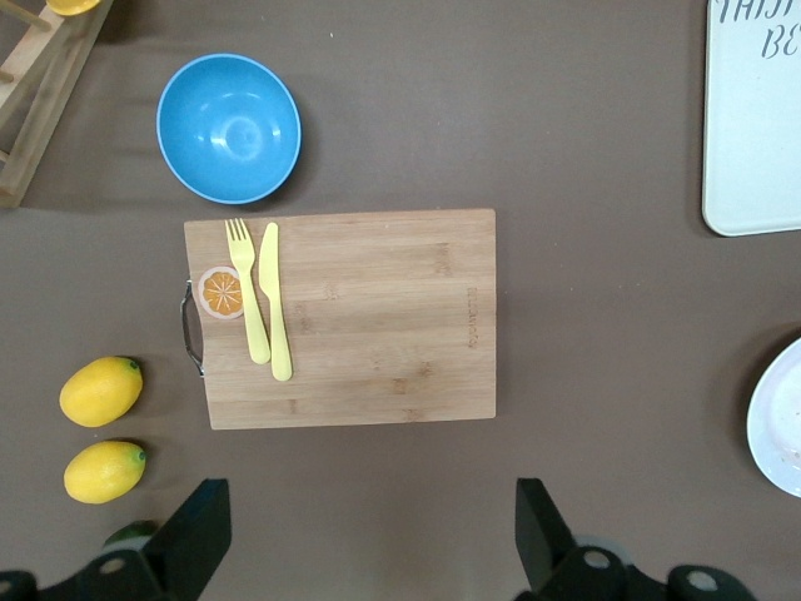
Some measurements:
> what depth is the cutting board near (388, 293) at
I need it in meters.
0.524m
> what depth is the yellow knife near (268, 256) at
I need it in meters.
0.511m
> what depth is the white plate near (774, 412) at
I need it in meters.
0.561m
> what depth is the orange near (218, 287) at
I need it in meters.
0.517m
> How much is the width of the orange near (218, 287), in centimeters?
4.7cm
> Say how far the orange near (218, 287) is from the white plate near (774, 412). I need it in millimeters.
648mm
